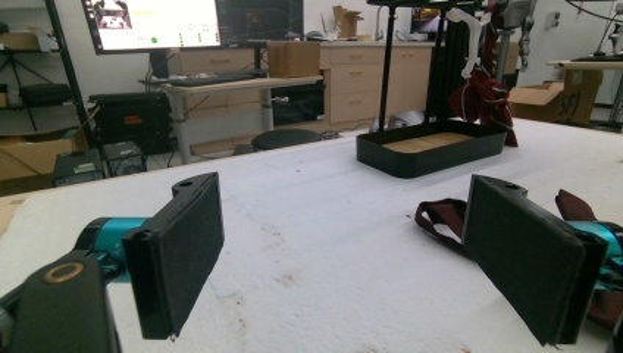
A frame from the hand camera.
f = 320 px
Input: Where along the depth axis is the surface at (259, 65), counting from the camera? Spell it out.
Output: two hundred three centimetres
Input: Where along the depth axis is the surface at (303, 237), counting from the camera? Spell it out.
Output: twenty-five centimetres
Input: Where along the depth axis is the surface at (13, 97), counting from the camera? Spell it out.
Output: two hundred thirty centimetres
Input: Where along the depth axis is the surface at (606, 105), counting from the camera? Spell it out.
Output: three hundred forty-one centimetres
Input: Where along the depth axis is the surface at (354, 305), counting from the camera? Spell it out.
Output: eighteen centimetres
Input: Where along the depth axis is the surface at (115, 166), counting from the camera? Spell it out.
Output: one hundred forty-five centimetres
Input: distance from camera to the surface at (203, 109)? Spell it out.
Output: two hundred twenty-seven centimetres
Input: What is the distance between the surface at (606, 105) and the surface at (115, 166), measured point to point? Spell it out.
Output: four hundred fifty-eight centimetres
